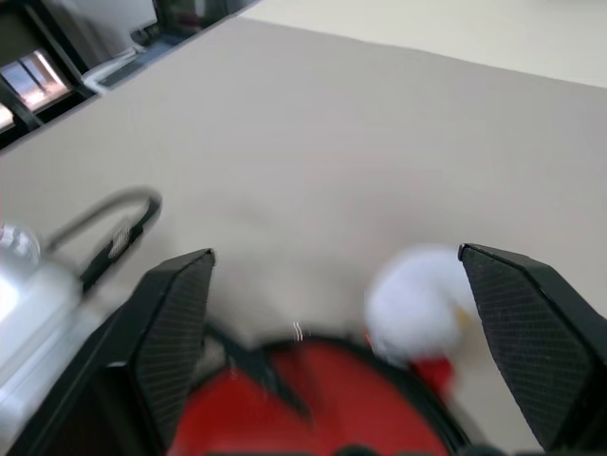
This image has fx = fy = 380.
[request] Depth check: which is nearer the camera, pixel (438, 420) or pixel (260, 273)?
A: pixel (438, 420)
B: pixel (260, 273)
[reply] A
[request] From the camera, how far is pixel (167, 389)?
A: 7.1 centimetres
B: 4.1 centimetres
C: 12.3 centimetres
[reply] A
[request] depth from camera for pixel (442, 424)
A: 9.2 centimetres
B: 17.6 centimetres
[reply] B
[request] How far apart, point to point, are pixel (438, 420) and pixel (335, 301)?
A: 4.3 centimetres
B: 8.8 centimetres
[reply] B
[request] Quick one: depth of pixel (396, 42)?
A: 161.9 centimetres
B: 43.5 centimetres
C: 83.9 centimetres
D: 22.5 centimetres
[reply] B
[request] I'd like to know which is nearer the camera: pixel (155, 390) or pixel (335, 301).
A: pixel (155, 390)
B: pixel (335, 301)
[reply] A
